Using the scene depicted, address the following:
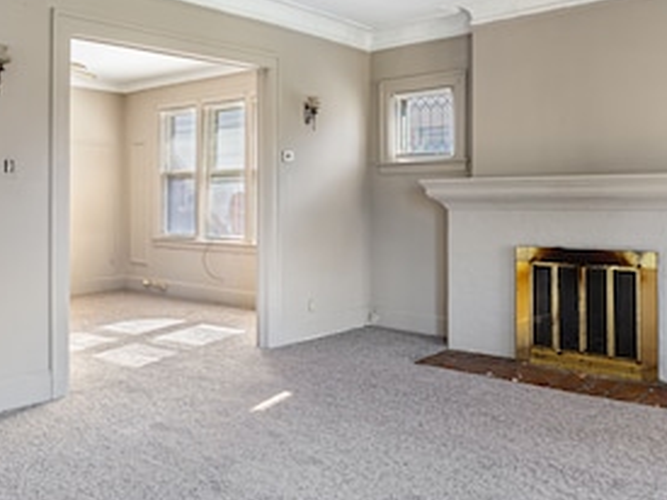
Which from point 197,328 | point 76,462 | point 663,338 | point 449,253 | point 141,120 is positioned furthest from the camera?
point 141,120

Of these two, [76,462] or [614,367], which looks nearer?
[76,462]

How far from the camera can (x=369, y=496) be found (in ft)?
9.24

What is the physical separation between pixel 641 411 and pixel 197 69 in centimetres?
590

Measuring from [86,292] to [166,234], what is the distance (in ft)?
3.89

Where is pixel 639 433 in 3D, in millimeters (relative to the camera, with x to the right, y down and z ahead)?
(1555, 921, 3461)

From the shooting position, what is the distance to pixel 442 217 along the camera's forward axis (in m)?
5.82

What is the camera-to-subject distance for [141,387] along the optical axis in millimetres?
4472

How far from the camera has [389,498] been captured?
2791mm

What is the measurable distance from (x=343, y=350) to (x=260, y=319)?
71 centimetres

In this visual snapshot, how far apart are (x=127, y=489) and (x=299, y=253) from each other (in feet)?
9.67

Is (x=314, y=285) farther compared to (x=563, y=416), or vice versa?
(x=314, y=285)

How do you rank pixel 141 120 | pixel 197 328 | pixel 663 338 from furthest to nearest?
pixel 141 120 > pixel 197 328 > pixel 663 338

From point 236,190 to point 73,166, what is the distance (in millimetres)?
2156

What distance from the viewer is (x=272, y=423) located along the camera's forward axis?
3733 millimetres

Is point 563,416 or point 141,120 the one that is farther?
point 141,120

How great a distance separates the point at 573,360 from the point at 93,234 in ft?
20.4

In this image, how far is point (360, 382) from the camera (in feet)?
14.8

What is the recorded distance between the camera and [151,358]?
527 centimetres

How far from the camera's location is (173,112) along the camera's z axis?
8441 mm

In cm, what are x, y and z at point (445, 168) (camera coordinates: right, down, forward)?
(96, -70, 575)

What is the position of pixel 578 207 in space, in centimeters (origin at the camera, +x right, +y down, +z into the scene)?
(171, -30, 468)

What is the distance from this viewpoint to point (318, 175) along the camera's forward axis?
5.80 m
